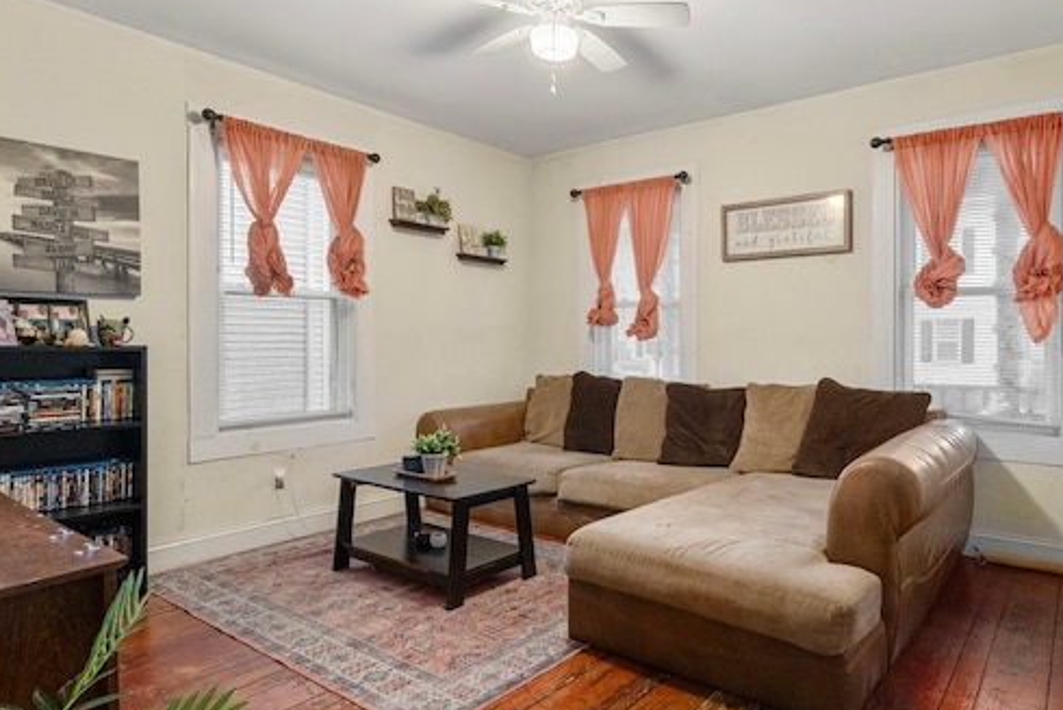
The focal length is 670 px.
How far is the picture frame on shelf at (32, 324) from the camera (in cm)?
287.1
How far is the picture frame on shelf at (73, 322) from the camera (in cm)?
297.6
